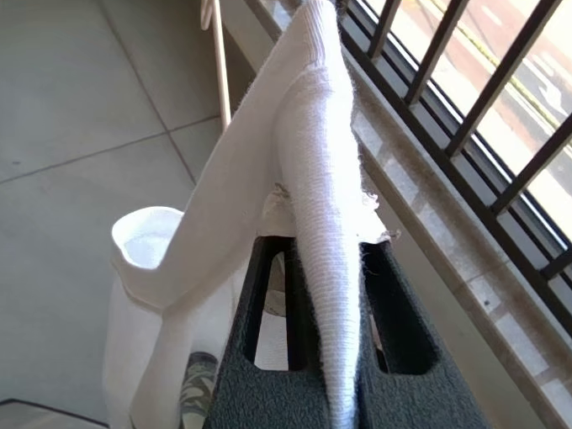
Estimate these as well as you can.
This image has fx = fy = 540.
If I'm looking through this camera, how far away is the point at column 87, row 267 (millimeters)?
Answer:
1100
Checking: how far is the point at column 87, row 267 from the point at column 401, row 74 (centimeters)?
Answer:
73.1
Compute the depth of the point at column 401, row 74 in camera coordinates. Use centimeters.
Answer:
105.9
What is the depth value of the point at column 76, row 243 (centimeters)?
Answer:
112.4
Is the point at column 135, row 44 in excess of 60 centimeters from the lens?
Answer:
Yes
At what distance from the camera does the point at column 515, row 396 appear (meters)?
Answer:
0.876
